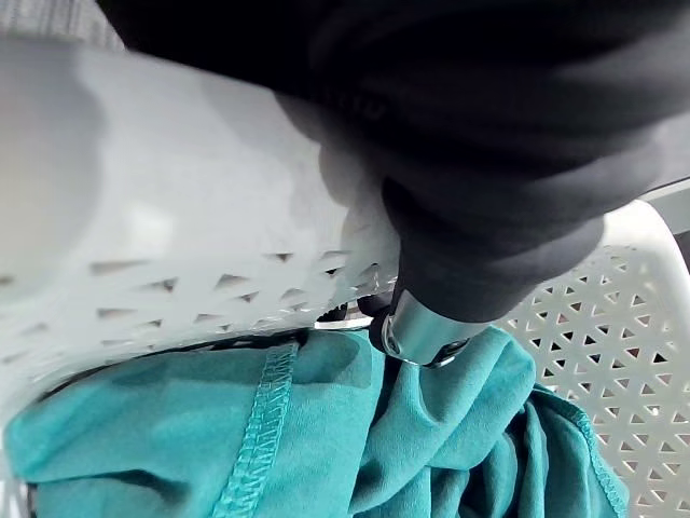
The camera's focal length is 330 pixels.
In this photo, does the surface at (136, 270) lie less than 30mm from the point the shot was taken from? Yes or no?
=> No
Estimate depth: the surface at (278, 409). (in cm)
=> About 10.1cm
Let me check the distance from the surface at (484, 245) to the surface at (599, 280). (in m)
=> About 0.148m
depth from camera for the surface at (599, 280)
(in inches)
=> About 6.7in
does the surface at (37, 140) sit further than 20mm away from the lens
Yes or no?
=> Yes
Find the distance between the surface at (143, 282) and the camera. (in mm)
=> About 68mm
